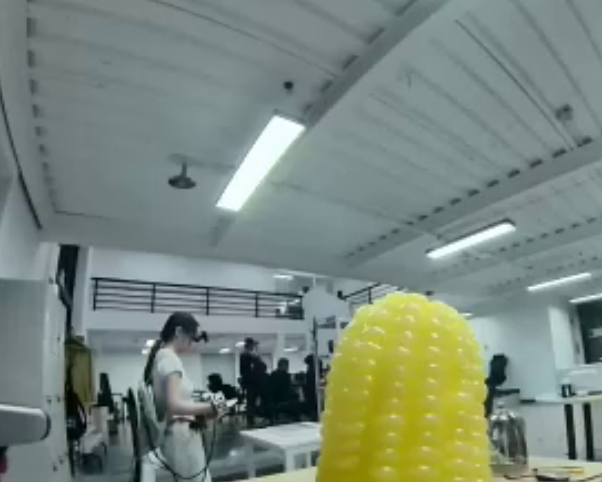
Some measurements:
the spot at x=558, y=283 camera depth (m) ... 4.049
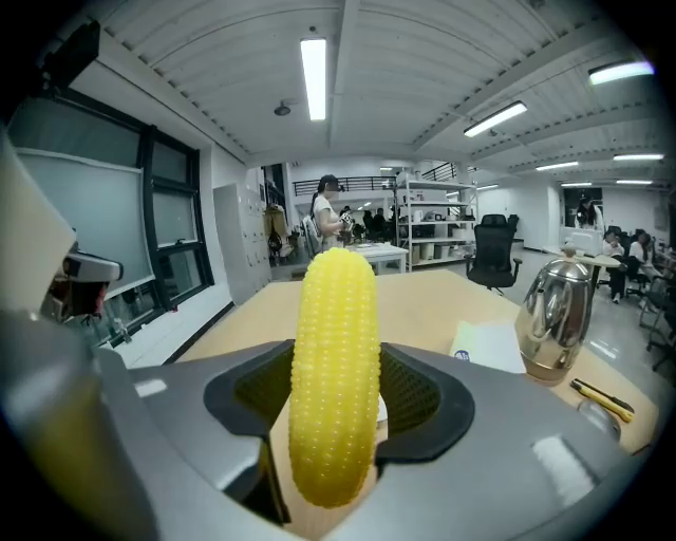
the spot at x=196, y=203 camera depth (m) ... 1.736
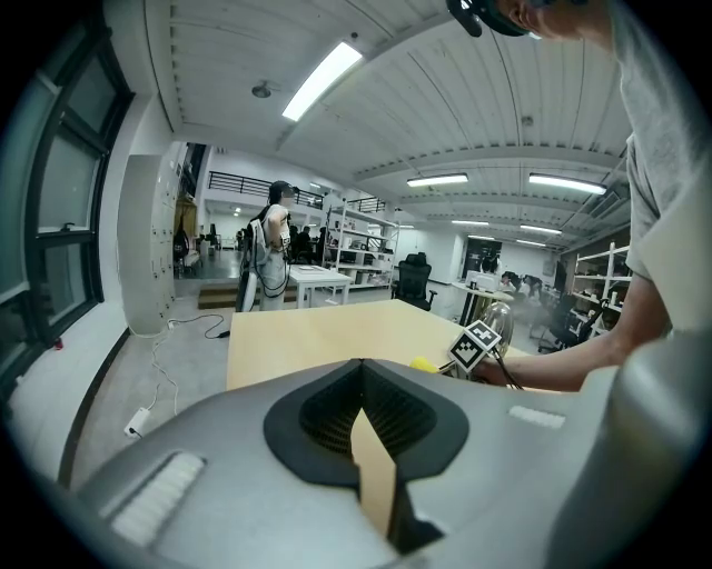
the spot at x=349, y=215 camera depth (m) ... 3.518
